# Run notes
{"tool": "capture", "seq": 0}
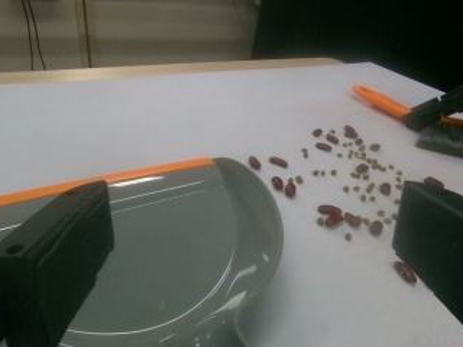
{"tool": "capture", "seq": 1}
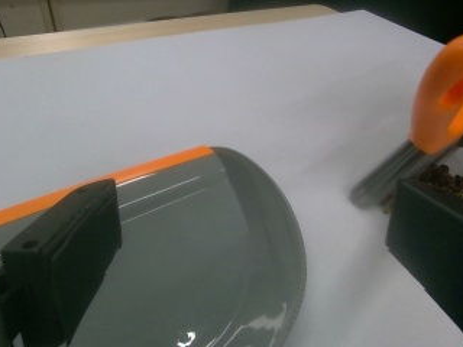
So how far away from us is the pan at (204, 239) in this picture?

18.9 cm.

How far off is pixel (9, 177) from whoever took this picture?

20.1 cm.

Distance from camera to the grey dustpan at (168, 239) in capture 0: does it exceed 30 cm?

Nope.

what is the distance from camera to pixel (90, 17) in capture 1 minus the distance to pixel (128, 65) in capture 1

98.9 cm.

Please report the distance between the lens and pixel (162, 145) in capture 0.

28.5 cm.

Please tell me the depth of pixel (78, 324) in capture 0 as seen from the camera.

14.4 cm.

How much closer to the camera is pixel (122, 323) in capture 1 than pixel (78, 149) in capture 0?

11.2 cm.

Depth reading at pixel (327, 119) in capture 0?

39.2 cm.

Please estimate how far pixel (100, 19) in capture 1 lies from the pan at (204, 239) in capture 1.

146.8 cm.

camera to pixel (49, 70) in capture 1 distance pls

29.8 cm.

